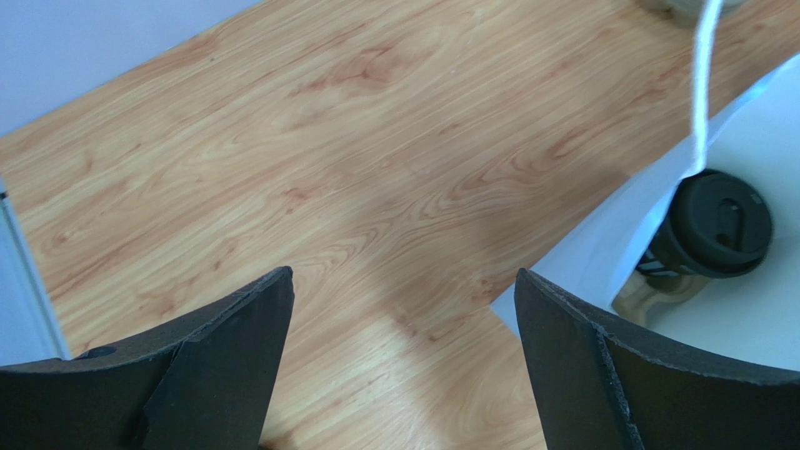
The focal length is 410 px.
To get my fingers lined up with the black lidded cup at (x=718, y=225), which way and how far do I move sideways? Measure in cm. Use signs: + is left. -23.8
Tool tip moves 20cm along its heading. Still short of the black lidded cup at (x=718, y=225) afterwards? Nope
